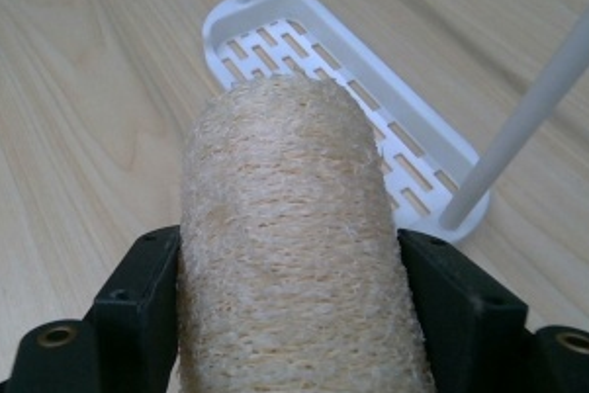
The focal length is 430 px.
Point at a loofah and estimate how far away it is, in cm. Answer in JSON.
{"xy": [308, 388], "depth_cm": 6.7}
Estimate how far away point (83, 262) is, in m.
0.173
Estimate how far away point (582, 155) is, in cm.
18.6
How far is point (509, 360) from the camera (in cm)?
6.8
